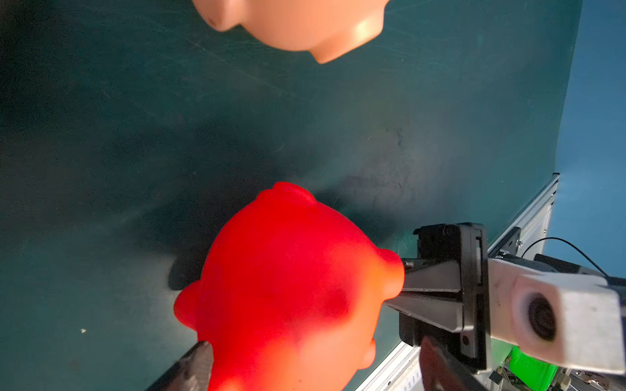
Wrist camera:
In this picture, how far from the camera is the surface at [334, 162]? 20.0 centimetres.
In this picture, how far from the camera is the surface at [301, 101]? 17.2 centimetres.
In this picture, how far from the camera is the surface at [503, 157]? 37.3 centimetres.
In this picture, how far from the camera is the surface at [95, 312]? 13.4 centimetres.
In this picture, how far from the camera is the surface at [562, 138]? 48.6 centimetres.
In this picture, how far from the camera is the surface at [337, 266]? 10.8 centimetres.
